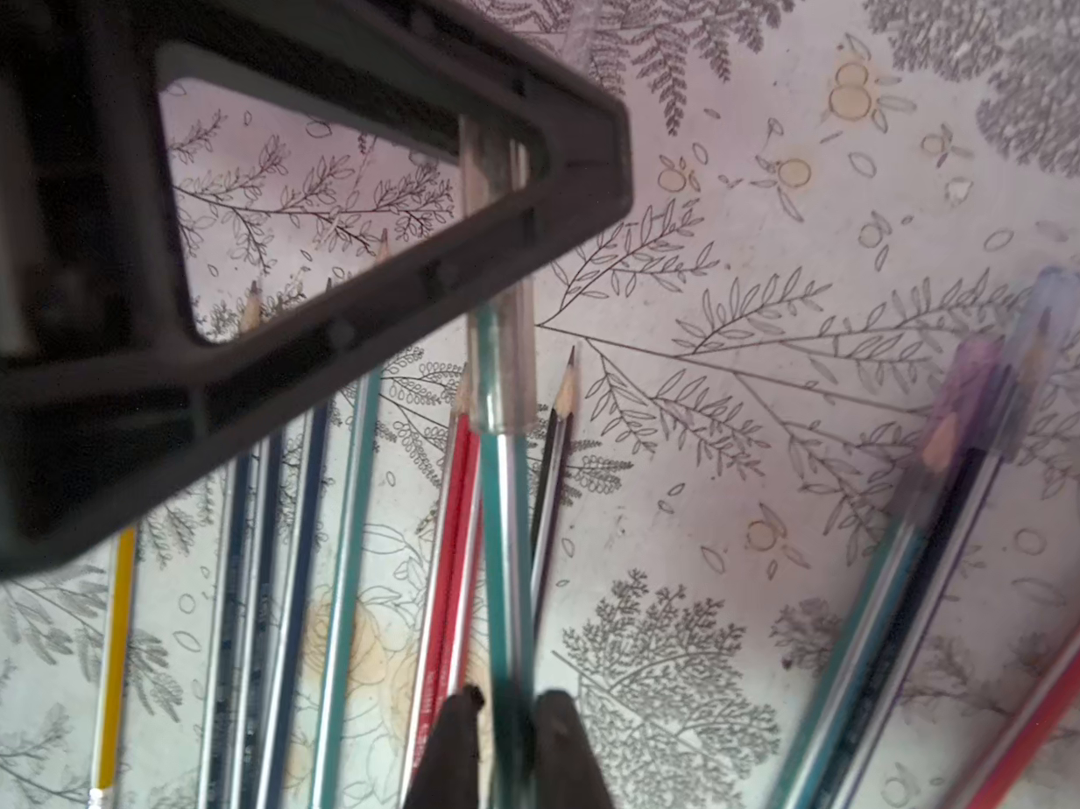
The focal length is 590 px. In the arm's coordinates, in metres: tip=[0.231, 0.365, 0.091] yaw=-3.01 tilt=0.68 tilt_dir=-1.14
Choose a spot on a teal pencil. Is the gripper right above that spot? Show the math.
Teal pencil: pixel (503, 537)
Spot straight below the gripper: (504, 736)
Error right in the picture: about 0.002 m
Error up in the picture: about 0.029 m
Picture right, in the arm's axes = (cos(yaw), sin(yaw)) = (cos(-3.01), sin(-3.01)) = (-0.991, -0.131)
Picture up, in the arm's axes = (-sin(yaw), cos(yaw)) = (0.131, -0.991)
Move = error right * picture right + error up * picture up = 0.002 * (-0.991, -0.131) + 0.029 * (0.131, -0.991) = (0.002, -0.029) m
Goal = tip + move = (0.231, 0.365) + (0.002, -0.029) = (0.233, 0.336) m
Length of the move = sqrt(0.002^2 + (-0.029)^2) = 0.029 m
Lined up (within 0.02 m)? 0.029 >= 0.02, so no
